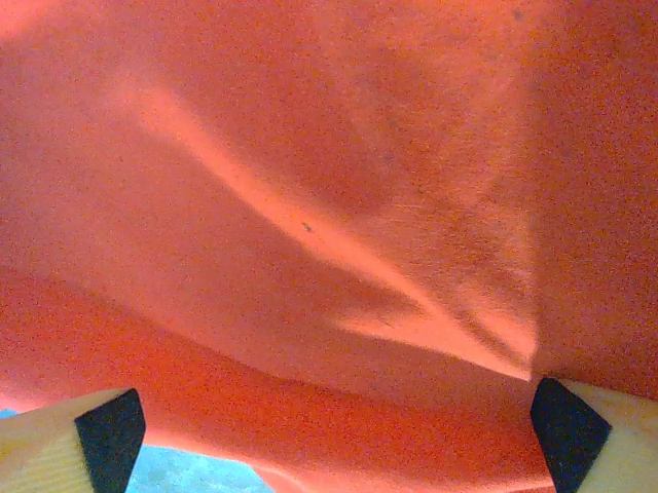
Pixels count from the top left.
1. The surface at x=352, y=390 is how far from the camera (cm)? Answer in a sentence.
The surface at x=352, y=390 sits 11.7 cm from the camera.
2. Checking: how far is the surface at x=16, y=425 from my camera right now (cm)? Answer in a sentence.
The depth of the surface at x=16, y=425 is 7.3 cm.
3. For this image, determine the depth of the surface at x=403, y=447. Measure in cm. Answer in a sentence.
Seen from the camera, the surface at x=403, y=447 lies at a depth of 10.9 cm.
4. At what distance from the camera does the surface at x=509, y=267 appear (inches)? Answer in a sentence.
From the viewpoint of this photo, the surface at x=509, y=267 is 3.4 in away.
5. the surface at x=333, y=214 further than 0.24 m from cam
nope
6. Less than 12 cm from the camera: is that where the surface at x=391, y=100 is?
yep
